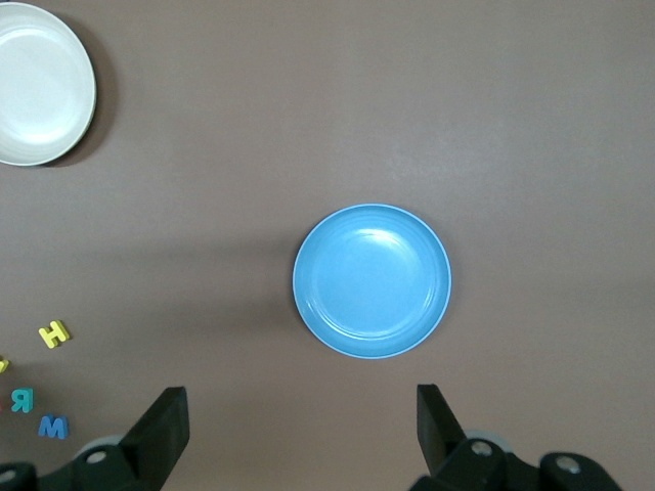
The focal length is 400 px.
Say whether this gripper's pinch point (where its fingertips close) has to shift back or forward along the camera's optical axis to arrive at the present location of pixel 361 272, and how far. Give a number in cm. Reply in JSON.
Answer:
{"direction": "forward", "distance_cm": 34.8}

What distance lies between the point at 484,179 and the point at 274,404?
1.344ft

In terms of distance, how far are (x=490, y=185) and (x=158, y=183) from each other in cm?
43.2

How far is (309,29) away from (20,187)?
442 millimetres

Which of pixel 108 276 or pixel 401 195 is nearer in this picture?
pixel 401 195

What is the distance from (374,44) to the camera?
48.9cm

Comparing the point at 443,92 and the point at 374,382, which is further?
the point at 374,382

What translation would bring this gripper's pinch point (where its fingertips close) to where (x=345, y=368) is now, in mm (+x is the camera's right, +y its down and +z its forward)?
(32, 104, 370)

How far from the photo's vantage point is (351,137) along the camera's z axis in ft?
1.650

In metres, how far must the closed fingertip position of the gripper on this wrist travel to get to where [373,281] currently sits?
0.355

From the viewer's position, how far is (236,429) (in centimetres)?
55.3

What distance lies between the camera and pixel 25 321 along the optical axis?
0.555m

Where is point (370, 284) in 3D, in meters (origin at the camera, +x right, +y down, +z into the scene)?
(0.053, 0.049, 0.513)

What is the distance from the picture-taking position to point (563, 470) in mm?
94

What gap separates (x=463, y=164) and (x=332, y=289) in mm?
231

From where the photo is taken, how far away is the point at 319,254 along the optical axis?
50.8 centimetres

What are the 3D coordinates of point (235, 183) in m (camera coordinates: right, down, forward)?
(-0.123, -0.083, 0.517)

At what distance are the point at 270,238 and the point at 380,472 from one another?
357mm

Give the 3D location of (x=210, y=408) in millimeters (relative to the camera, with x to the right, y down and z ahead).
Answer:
(-167, 226, 552)

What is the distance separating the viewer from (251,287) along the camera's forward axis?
530 mm

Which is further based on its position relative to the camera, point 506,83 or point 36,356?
point 36,356

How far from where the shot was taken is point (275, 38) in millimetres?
495

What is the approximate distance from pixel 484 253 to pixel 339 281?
190 millimetres

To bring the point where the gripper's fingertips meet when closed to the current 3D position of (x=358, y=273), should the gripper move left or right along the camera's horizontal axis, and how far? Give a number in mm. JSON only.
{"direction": "right", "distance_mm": 48}

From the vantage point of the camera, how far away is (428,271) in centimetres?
50.3
